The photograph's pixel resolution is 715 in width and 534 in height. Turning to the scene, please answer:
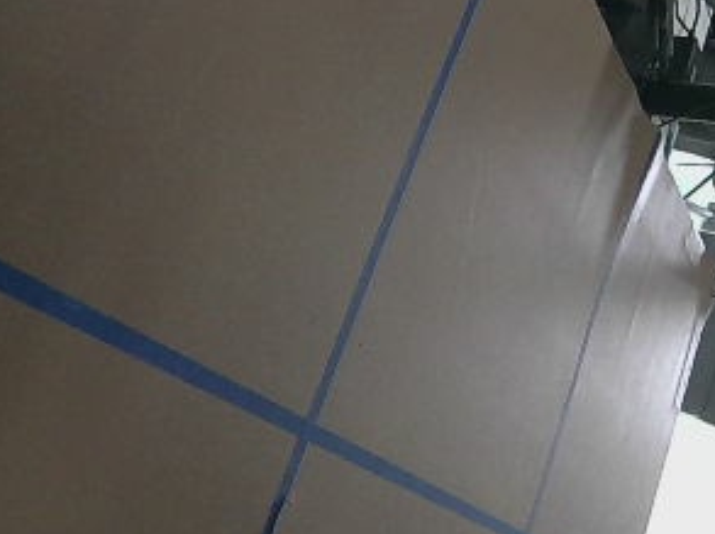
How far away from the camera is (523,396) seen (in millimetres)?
896

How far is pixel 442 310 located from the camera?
2.461 feet

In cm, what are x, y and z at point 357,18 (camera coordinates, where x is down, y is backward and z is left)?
(-13.1, -59.3, 0.0)

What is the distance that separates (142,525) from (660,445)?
85.6 centimetres

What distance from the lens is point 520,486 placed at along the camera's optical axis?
934mm

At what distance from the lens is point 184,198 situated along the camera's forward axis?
0.511 meters

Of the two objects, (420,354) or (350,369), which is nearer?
(350,369)

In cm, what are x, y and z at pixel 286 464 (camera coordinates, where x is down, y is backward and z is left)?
(10.5, -62.8, 3.7)

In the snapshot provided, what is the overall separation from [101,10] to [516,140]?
40.5 centimetres

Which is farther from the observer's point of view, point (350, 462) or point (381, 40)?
point (350, 462)

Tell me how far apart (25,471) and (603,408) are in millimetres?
708

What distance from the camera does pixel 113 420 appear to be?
50.5 centimetres

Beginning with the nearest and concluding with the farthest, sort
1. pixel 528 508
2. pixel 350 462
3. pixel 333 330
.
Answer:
1. pixel 333 330
2. pixel 350 462
3. pixel 528 508

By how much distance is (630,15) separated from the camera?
3.520ft

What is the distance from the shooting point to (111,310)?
48.9 centimetres

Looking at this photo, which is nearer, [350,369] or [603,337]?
[350,369]

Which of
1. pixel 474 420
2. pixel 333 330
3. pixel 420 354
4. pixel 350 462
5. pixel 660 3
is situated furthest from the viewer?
pixel 660 3

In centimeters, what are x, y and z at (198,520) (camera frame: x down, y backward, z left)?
(12.1, -57.1, 7.5)

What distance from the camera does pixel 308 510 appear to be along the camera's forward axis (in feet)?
2.160

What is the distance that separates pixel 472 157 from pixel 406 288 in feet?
0.339

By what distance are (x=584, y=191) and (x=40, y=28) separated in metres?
0.584

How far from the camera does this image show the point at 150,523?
0.541 m

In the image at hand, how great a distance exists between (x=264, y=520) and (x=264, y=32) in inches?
10.18
